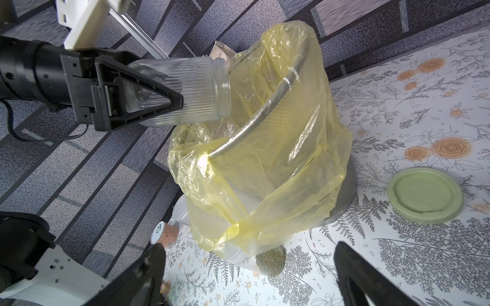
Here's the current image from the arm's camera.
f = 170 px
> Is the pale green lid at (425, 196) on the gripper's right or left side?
right
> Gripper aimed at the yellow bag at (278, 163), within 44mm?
yes
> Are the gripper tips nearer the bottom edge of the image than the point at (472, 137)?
yes
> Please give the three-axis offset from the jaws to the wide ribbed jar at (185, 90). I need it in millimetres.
left: 75, up: 61 and forward: 151
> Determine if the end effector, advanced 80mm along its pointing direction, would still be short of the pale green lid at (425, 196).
yes
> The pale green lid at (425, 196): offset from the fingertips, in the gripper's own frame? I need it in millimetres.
right: 261, down: 77 and forward: 140
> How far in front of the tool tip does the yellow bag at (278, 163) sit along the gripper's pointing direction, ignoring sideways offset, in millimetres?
101
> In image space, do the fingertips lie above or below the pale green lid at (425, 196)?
below
